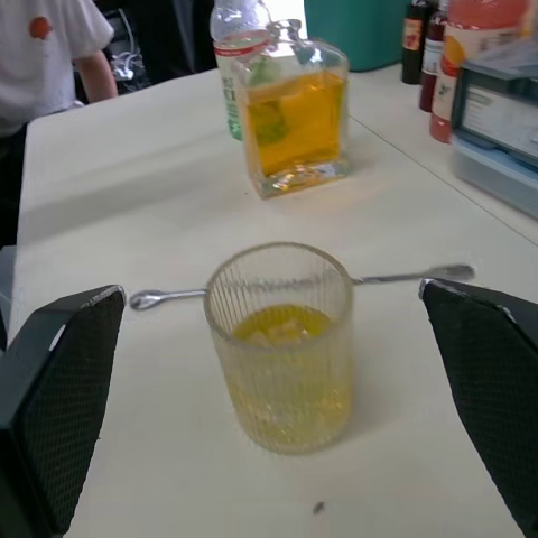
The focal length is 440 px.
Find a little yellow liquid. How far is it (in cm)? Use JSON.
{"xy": [293, 402], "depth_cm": 20.0}
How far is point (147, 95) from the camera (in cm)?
64.7
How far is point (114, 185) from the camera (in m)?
0.465
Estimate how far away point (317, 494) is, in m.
0.217
